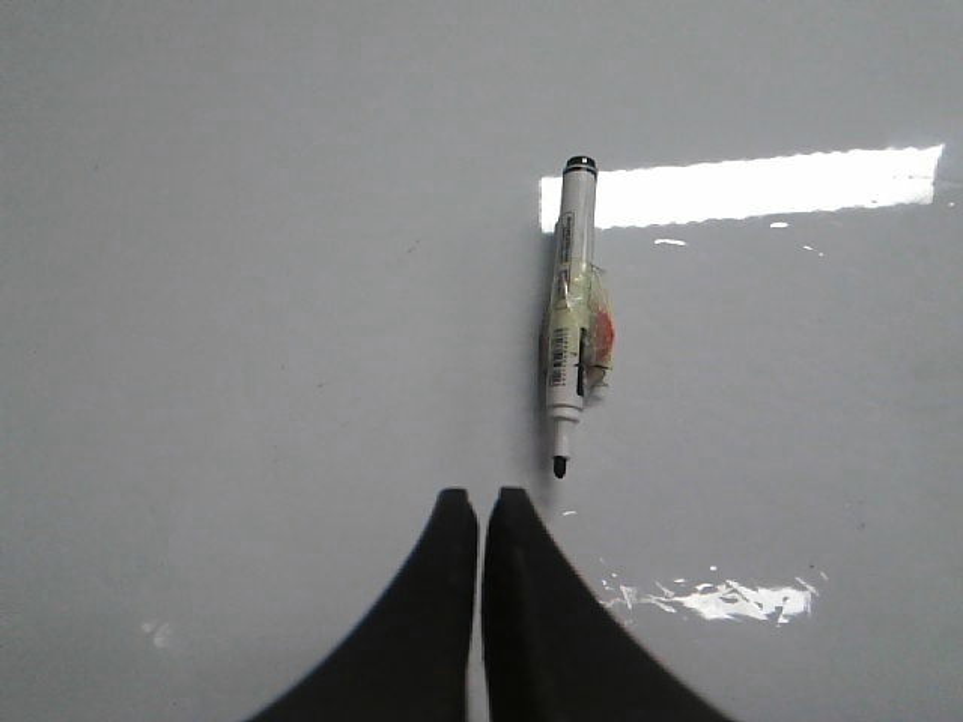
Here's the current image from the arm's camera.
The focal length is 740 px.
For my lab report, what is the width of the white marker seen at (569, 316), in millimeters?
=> Approx. 17 mm.
